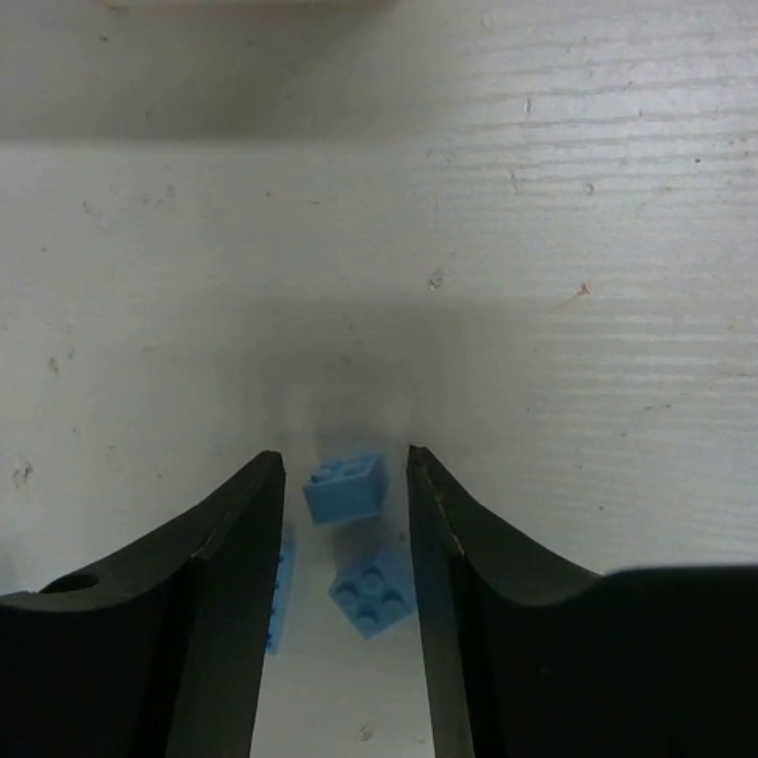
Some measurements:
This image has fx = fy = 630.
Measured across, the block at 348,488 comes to 2.0 cm.
